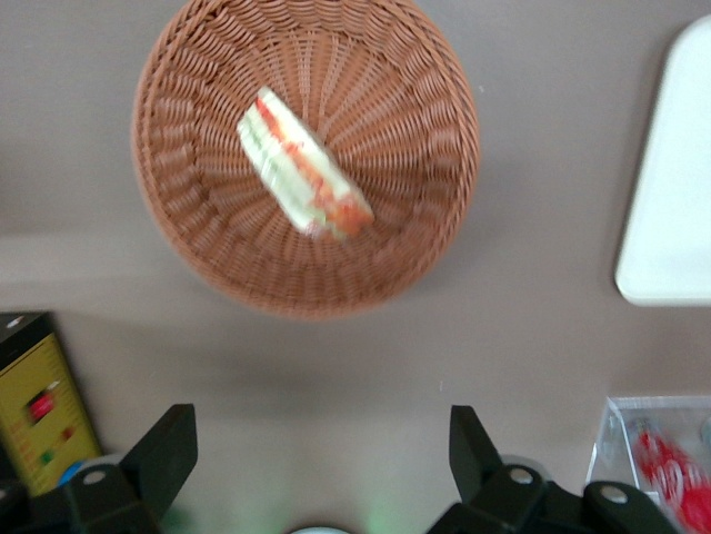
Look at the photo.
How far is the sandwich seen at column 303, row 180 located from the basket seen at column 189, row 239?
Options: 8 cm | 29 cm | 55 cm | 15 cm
15 cm
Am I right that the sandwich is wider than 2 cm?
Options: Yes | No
Yes
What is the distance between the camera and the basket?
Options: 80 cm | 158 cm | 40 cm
40 cm
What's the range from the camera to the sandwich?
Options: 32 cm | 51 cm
32 cm
